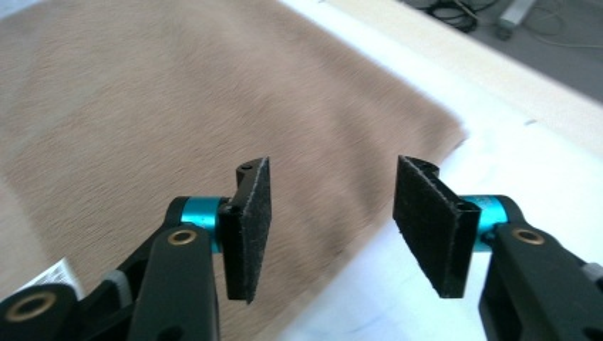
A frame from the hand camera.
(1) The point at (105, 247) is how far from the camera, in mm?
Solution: I'd say 170 millimetres.
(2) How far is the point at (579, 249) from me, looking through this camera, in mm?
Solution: Somewhere near 168 millimetres.
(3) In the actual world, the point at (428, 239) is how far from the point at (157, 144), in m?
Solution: approx 0.181 metres
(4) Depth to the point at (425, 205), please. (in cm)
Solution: 8.7 centimetres or so.
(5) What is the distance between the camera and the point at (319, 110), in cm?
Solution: Its depth is about 21.8 centimetres.
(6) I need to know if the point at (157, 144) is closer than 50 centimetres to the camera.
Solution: yes
